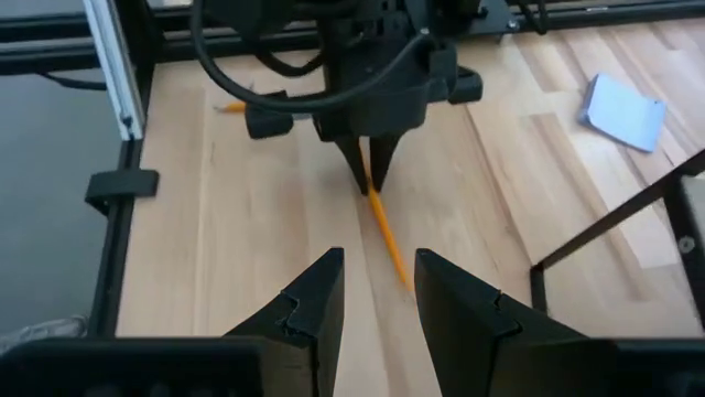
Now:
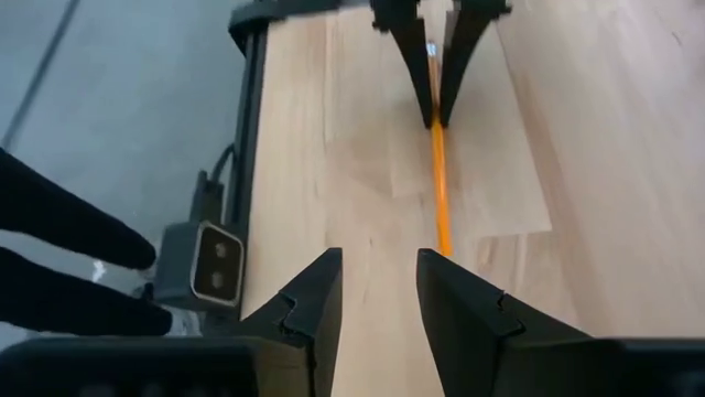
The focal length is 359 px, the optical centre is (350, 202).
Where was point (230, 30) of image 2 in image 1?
[90, 199]
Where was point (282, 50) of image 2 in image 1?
[151, 231]
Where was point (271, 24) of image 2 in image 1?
[140, 195]
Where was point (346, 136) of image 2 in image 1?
hidden
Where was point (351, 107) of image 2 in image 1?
[224, 315]
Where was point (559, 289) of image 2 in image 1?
out of view
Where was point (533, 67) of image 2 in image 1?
[394, 278]
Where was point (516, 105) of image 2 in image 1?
[379, 321]
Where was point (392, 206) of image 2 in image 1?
out of view
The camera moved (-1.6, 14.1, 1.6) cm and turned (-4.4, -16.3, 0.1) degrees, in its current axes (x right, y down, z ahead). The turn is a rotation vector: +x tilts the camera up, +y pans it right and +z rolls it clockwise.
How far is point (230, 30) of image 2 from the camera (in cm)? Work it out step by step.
Same point in image 1: (90, 199)
Lens distortion: small
Without the rotation = (90, 199) rotated by (4.4, 16.3, -0.1) degrees = (222, 174)
Shift in y = 174 − 30 = 144 px
Pixels from centre = 174 − 202 = -28 px
Depth = (focal length × move down − pixels from centre × move ahead) ÷ shift = (359 × 14.1 − (-28) × 1.6) ÷ 144 = (5061.9 − (-44.8)) ÷ 144 = 5106.7 ÷ 144 = 35.5 cm
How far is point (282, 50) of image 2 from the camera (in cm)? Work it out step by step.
Same point in image 1: (151, 231)
Lens distortion: small
Without the rotation = (151, 231) rotated by (4.4, 16.3, -0.1) degrees = (270, 202)
Shift in y = 202 − 50 = 152 px
Pixels from centre = 202 − 202 = 0 px
Depth = (focal length × move down − pixels from centre × move ahead) ÷ shift = (359 × 14.1 − 0 × 1.6) ÷ 152 = (5061.9 − 0) ÷ 152 = 5061.9 ÷ 152 = 33.3 cm
